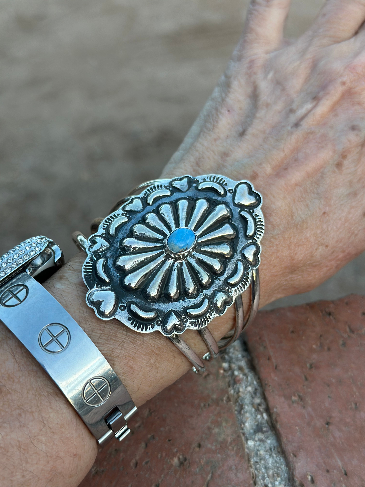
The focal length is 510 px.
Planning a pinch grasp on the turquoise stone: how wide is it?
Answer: 0.9 cm
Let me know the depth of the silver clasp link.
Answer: 17.5 cm
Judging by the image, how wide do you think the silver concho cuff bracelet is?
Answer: 6.8 cm
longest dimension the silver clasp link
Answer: 1.8 cm
